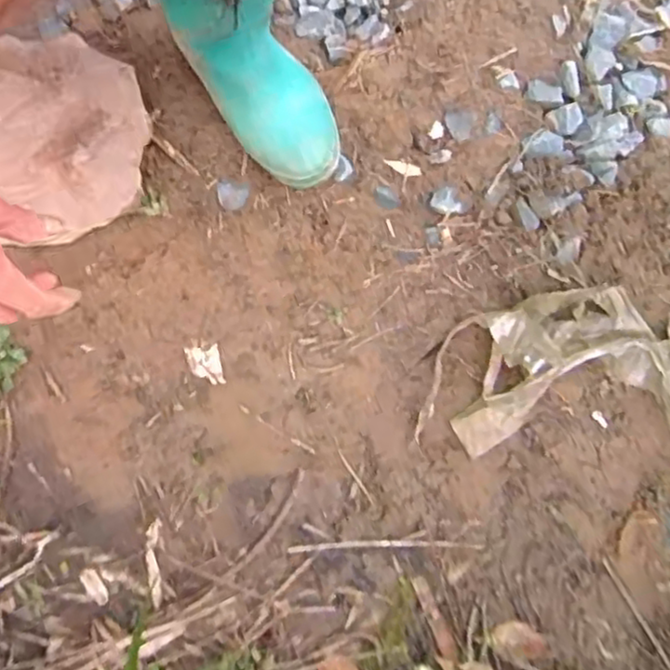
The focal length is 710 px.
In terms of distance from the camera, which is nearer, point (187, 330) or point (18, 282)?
point (18, 282)

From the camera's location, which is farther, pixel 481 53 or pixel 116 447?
pixel 481 53

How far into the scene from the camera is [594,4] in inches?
29.67

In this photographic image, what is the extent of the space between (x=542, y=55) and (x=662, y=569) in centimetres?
52.1

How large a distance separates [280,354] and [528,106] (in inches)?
14.09

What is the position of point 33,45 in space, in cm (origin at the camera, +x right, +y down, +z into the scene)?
(-28.2, -27.3, 64.5)

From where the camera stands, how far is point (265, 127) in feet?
2.121

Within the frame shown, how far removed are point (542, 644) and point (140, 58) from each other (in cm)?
66.7

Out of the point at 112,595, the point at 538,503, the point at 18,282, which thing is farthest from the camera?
the point at 538,503

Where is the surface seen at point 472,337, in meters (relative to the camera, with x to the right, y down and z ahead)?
(0.135, -0.001, 0.708)

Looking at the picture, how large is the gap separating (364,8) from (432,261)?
11.54 inches

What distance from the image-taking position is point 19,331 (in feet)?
2.202

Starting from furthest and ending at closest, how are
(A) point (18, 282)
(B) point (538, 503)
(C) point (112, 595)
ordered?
(B) point (538, 503) > (C) point (112, 595) > (A) point (18, 282)

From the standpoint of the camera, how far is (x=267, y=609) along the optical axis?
618 mm

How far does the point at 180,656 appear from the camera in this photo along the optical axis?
23.85 inches

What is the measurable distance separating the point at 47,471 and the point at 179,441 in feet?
0.371

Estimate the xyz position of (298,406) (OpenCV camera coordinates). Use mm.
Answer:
(-35, 64, 684)

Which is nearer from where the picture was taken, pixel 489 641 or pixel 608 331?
pixel 489 641

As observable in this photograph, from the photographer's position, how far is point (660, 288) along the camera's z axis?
0.722 metres

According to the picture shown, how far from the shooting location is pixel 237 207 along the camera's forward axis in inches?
27.06

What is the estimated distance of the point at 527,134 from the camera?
70.7 cm

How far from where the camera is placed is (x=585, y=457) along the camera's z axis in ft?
2.294

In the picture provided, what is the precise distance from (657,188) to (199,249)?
46.7cm
